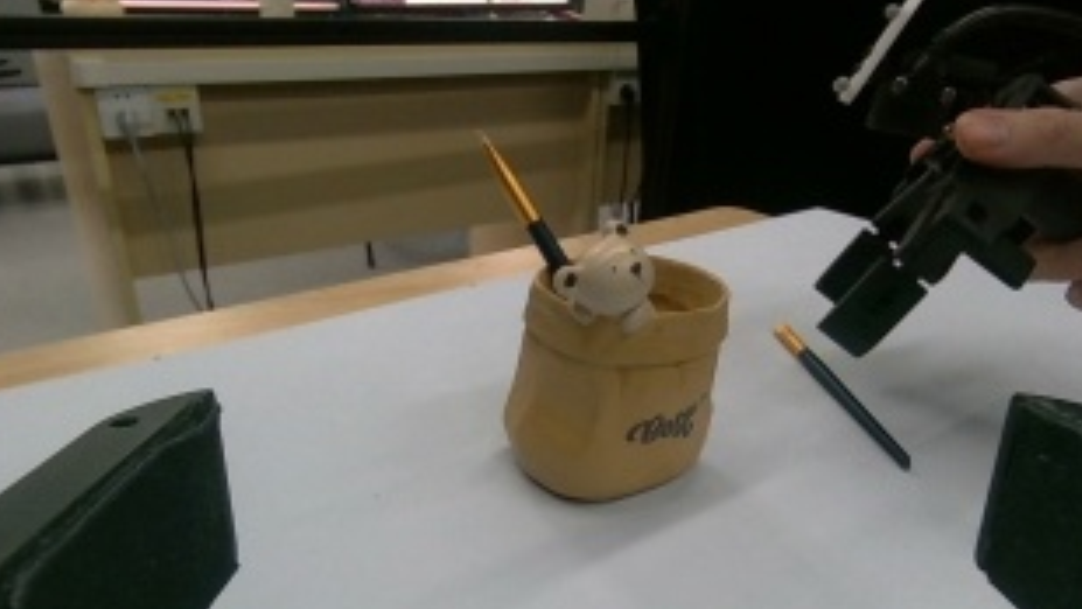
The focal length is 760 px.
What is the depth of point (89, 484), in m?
0.072
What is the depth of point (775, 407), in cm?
37.2
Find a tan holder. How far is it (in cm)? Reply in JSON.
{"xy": [611, 390], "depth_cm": 27.2}
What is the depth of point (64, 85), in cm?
140.4
